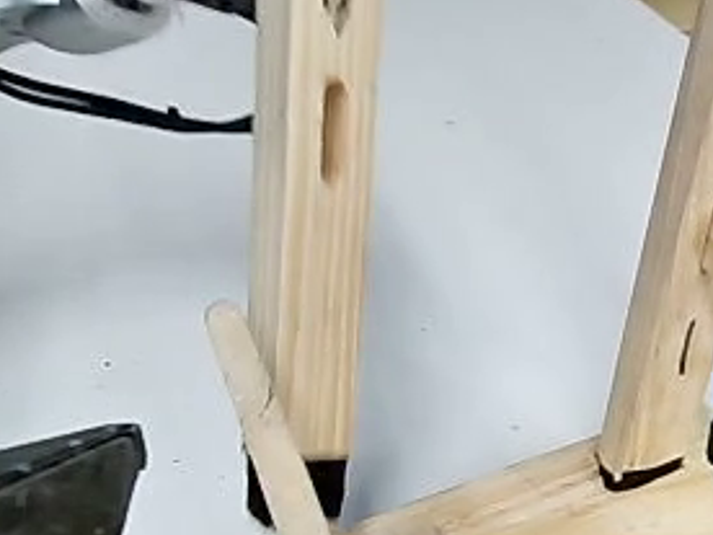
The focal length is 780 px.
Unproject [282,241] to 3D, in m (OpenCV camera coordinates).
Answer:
(-0.021, -0.007, 0.233)

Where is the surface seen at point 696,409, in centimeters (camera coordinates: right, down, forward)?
(12.7, 5.2, 28.1)

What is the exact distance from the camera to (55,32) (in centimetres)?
34.3

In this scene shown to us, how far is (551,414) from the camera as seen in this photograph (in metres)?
0.391

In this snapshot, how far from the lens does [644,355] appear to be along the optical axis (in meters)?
0.270

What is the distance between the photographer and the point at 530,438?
37.9 centimetres

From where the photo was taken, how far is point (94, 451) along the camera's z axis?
8.6 centimetres

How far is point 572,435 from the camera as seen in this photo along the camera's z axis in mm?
379

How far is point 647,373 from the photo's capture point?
0.271 meters

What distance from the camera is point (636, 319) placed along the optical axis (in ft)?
0.893

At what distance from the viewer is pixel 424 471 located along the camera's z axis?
0.365 m

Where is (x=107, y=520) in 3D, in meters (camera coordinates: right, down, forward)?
(-0.028, 0.028, 0.086)
